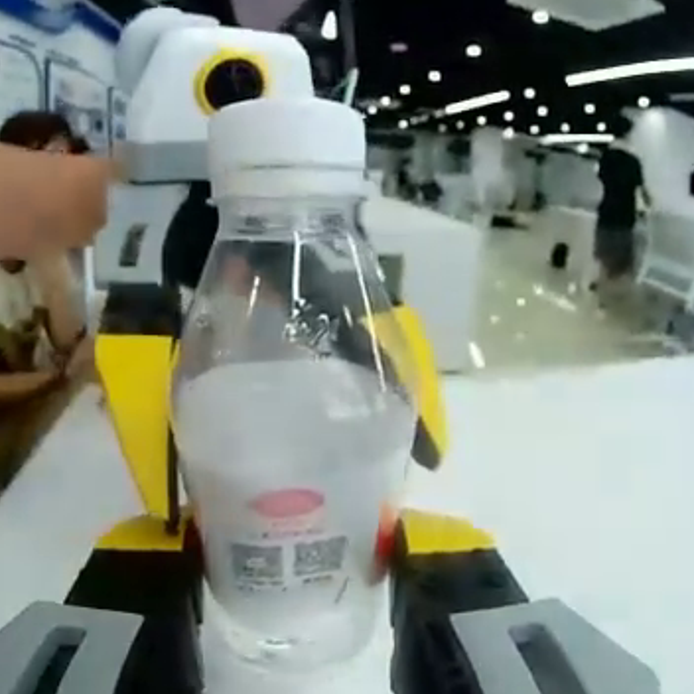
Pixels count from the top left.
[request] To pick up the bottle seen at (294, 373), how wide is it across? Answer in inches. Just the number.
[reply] 1.9
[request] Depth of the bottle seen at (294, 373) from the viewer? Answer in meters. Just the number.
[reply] 0.071
